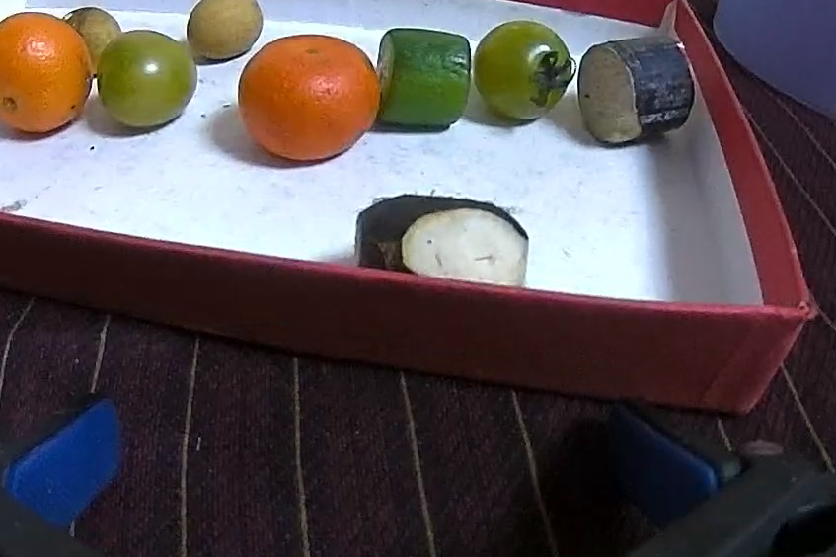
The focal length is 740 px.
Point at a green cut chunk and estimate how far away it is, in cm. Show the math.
Location: (426, 75)
Endpoints: (422, 132), (425, 29)
Size in the image = sqrt((425 - 422)^2 + (132 - 29)^2) = 103 px
Physical size ≈ 3.3 cm
Depth = focal length * physical size / size in the image = 740 * 3.3 / 103 = 23.7 cm
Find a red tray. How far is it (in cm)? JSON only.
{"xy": [277, 305], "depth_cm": 15.5}
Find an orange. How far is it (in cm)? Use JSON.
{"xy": [34, 71], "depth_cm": 22.0}
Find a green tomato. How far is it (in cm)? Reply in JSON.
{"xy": [146, 80], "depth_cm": 22.8}
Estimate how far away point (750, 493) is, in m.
0.07
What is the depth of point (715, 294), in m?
0.18
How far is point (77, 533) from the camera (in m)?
0.13
